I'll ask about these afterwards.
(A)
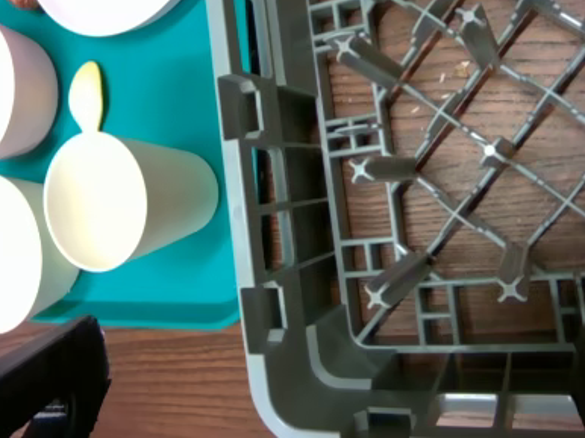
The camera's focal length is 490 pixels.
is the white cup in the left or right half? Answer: left
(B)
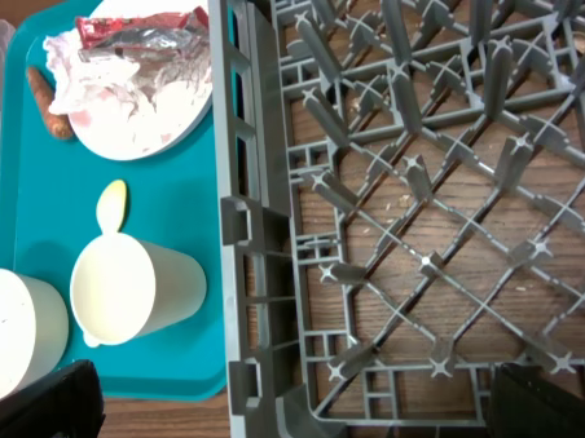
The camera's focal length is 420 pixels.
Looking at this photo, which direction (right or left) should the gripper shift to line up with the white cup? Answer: left
